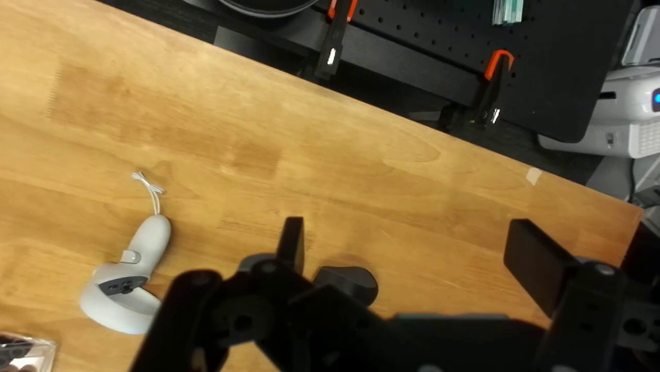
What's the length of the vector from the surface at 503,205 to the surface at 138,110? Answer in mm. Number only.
544
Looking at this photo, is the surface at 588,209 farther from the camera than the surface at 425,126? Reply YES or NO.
YES
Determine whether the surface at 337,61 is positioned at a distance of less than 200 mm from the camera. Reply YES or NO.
NO
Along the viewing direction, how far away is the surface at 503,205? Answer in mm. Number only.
604
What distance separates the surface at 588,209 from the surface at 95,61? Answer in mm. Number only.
763
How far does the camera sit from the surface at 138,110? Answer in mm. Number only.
462
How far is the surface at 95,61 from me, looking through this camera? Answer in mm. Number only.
442
